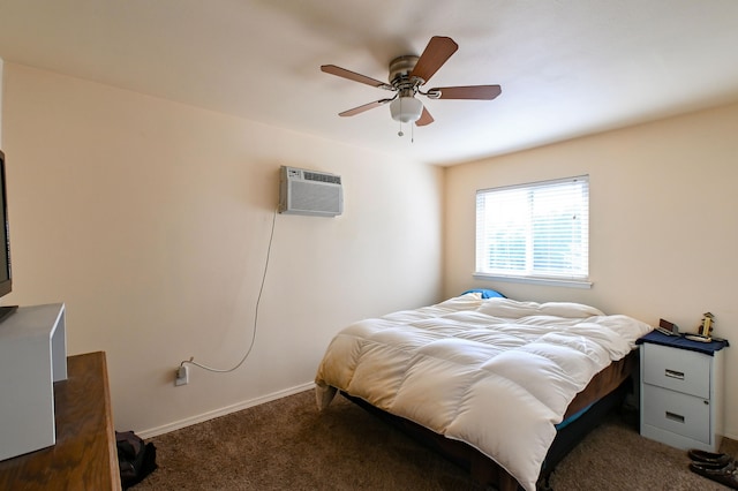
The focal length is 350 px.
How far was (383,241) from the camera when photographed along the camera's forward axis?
12.4 ft

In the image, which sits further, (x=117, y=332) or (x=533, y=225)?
(x=533, y=225)

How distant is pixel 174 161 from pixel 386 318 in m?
1.96

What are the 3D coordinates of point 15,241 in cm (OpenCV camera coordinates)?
(-199, -2, 194)

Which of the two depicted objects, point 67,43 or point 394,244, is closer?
point 67,43

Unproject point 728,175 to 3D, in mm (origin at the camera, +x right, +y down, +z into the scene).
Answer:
(2574, -500, 2473)

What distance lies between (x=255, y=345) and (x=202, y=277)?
0.71m

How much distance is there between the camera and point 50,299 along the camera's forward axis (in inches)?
79.6

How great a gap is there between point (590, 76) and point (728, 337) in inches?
82.3

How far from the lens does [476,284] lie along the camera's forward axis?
162 inches

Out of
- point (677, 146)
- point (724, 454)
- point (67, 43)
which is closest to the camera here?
point (67, 43)

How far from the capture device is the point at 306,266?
3.15 meters

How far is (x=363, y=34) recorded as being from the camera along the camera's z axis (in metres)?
1.68

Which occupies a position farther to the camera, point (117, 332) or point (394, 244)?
point (394, 244)

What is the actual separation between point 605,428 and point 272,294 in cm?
271

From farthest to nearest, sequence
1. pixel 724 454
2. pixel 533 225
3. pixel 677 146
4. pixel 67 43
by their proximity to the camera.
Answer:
pixel 533 225 > pixel 677 146 > pixel 724 454 > pixel 67 43

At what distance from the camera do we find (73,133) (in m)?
2.11

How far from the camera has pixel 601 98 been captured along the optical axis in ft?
7.85

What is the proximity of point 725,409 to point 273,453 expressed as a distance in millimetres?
3124

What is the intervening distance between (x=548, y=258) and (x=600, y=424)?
1.53 metres

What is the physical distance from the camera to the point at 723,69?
2.01 m

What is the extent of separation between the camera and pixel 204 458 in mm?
2111

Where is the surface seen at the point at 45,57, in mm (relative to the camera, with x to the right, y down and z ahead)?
(-1763, -1028, 1881)
